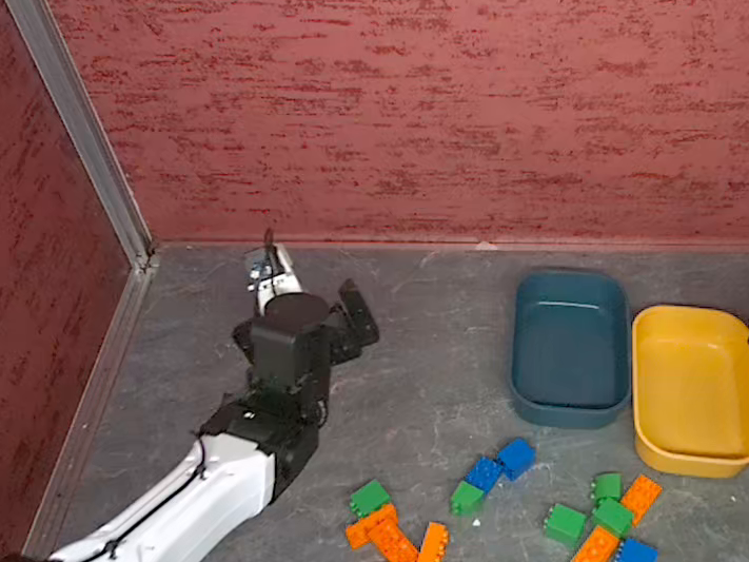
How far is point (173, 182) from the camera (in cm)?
118.3
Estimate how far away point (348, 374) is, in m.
1.090
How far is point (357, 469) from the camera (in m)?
0.993
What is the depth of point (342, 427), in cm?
103.2
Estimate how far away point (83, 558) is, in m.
0.469
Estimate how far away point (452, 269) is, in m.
1.209
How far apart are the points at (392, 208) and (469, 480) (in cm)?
47.5
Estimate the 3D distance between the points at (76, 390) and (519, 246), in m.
0.712
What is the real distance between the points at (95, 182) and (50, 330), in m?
0.248
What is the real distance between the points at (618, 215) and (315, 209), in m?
0.485
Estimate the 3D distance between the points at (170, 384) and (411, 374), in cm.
34.0
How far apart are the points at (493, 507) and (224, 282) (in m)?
0.571
